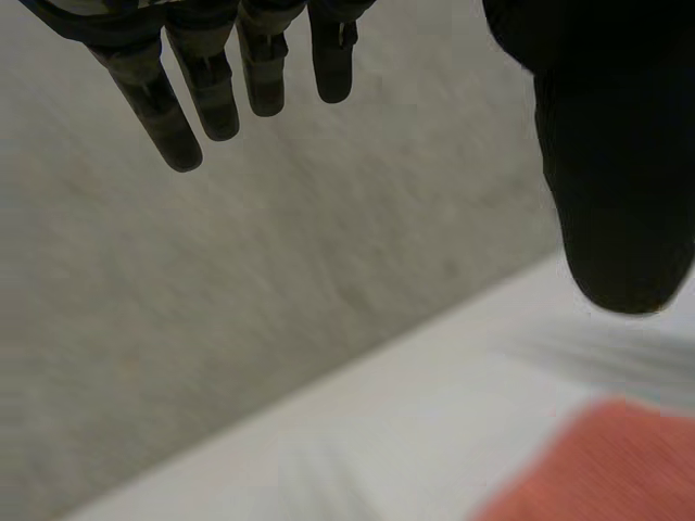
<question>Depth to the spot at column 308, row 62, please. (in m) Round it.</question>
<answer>Roughly 0.64m.</answer>
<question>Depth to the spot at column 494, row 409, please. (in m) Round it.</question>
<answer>Roughly 0.46m.</answer>
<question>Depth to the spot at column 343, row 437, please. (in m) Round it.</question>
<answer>Roughly 0.50m.</answer>
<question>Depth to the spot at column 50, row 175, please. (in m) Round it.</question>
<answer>Roughly 0.54m.</answer>
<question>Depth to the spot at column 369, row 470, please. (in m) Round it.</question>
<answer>Roughly 0.43m.</answer>
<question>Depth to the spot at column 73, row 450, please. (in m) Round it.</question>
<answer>Roughly 0.57m.</answer>
